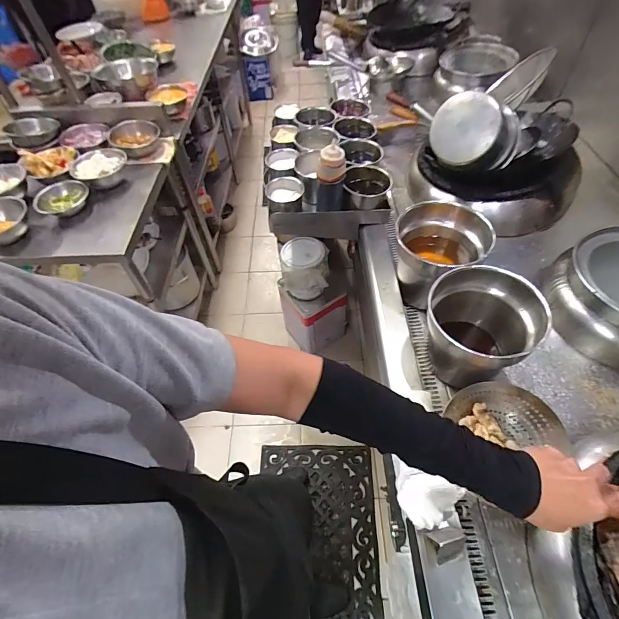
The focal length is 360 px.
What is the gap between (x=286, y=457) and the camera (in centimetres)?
147.6

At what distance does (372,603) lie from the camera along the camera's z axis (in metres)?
1.189

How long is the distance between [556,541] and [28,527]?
36.40 inches

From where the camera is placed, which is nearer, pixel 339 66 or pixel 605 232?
pixel 605 232

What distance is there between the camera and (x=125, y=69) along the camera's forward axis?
158.4 cm

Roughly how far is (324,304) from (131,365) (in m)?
1.255

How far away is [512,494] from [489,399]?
1.431ft

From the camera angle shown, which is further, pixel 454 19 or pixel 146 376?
pixel 454 19

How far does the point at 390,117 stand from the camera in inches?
55.44

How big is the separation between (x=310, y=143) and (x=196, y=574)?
121.3 centimetres

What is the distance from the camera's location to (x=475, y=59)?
1.584m

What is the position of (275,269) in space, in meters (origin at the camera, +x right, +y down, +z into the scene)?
(-0.201, -0.233, 2.092)

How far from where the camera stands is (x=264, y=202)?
2576 millimetres

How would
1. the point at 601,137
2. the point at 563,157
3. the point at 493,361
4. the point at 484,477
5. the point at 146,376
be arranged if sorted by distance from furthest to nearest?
the point at 601,137, the point at 563,157, the point at 493,361, the point at 484,477, the point at 146,376

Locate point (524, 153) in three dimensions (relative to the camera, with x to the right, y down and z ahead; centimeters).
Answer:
(69.0, -50.1, 114.4)

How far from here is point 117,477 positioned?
232mm

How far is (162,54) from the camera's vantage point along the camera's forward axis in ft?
5.949

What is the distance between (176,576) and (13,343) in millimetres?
187

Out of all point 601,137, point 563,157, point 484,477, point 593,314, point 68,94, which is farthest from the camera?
point 601,137

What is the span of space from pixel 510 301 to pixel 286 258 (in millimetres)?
832

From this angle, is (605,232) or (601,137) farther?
(601,137)

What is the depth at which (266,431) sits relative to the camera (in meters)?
1.553

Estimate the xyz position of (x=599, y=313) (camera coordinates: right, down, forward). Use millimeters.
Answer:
(704, 9, 865)
